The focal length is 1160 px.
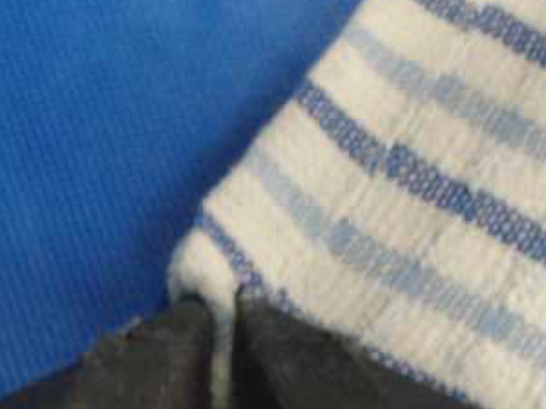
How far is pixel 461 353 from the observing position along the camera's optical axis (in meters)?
0.18

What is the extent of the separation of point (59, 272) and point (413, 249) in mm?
55

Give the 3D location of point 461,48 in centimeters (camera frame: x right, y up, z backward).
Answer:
(3.0, 2.5, -19.4)

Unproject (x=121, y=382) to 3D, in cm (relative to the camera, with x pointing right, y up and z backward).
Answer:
(-1.4, -1.7, -10.7)

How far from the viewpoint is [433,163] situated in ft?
0.61

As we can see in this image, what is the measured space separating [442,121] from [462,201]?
1.4 cm

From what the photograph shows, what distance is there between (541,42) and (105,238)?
0.255ft

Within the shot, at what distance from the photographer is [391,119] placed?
189 mm

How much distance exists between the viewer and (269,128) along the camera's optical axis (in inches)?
7.34

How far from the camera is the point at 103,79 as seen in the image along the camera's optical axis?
0.614ft

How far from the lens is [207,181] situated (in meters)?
0.18

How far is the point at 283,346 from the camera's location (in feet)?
0.41

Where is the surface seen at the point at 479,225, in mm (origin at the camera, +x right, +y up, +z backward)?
(32, -3, -185)

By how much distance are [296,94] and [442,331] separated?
0.145 feet

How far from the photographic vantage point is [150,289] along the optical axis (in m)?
0.17

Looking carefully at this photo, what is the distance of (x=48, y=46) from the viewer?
0.19m
